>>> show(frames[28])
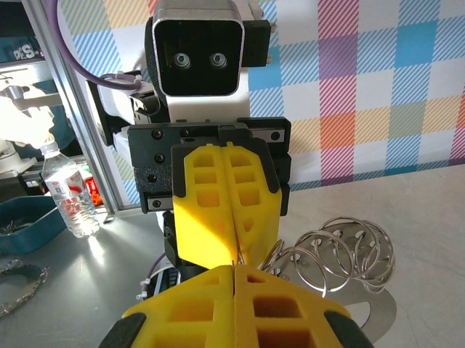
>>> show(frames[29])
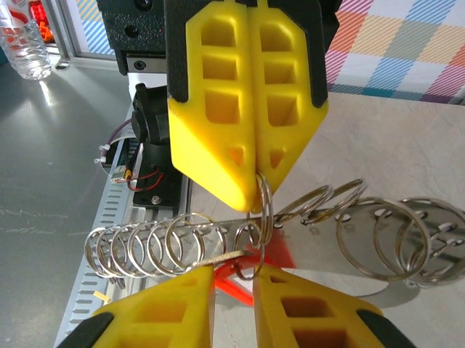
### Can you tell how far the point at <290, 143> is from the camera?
around 85 mm

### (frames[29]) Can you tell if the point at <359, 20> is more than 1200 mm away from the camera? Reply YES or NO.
NO

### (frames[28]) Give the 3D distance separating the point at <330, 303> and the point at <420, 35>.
around 768 mm

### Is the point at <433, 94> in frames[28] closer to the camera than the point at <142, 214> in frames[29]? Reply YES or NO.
NO

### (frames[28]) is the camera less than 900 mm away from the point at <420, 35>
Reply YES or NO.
YES

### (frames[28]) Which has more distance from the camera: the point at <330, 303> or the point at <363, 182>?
the point at <363, 182>

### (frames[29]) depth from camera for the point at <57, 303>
around 338 mm

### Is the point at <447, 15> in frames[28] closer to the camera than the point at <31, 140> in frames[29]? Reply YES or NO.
NO

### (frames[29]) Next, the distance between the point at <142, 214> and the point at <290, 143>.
around 375 mm

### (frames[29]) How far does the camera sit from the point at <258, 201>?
around 85 mm

